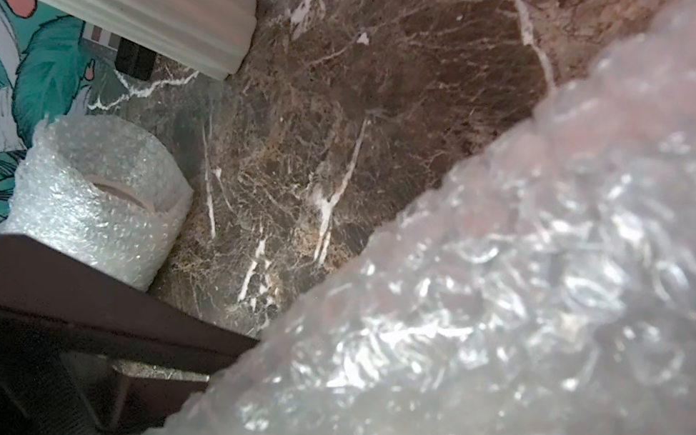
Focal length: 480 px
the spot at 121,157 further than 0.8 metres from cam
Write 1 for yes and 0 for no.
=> 0
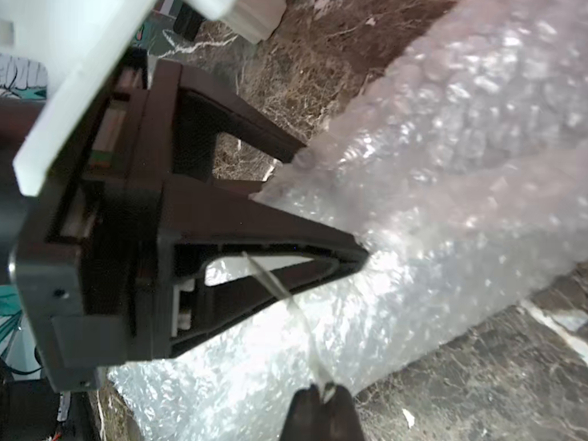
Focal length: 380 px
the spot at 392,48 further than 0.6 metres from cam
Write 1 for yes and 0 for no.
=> 0
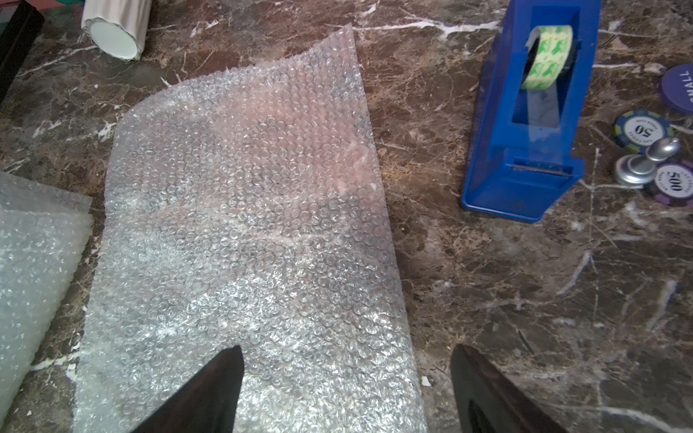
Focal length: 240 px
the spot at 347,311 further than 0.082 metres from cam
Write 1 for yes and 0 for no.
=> 1
